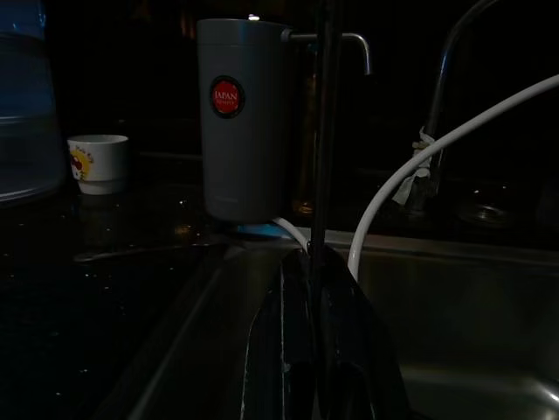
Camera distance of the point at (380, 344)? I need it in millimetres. about 69 millimeters
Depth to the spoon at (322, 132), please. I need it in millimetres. about 72 millimeters
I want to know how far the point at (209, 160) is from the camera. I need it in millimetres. about 454 millimeters
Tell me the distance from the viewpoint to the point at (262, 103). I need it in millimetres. about 410 millimeters
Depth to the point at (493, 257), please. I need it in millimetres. about 459 millimeters
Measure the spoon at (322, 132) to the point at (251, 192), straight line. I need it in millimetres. about 377 millimeters
